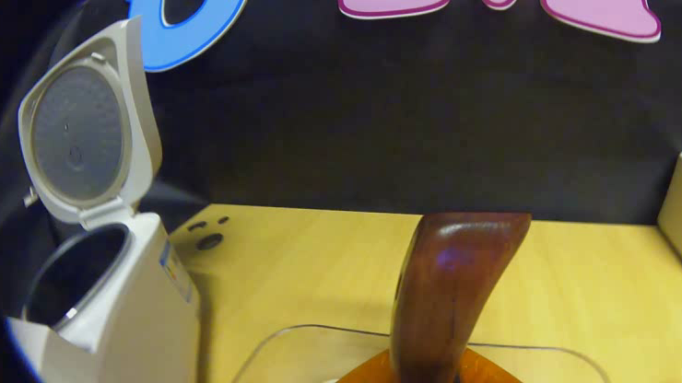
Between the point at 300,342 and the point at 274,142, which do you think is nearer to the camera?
the point at 300,342

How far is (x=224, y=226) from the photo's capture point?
57.3 cm

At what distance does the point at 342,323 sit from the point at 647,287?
0.393 m

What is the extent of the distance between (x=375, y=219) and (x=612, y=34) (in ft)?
1.513

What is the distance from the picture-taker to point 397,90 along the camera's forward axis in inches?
13.07

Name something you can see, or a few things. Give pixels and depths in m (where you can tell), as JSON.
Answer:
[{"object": "wooden spoon", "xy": [445, 305], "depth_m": 0.065}, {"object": "clear rice container", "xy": [259, 370]}, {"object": "rice cooker", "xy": [111, 333]}]

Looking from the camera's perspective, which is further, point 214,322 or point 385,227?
point 385,227

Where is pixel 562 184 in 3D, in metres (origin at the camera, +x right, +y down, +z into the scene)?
(0.316, -0.020, 0.337)

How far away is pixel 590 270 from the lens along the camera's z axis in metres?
0.263

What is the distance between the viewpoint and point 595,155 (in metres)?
0.288

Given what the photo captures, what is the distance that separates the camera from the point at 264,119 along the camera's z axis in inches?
16.10

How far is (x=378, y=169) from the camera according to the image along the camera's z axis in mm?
433

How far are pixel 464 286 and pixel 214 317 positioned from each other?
0.373m

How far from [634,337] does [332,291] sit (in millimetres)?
367

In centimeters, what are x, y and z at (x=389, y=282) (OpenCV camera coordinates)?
(5.7, 12.7, 34.3)

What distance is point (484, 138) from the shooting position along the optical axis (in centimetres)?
34.0

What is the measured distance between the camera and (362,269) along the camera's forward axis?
37.7cm

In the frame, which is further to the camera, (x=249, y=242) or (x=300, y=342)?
(x=249, y=242)
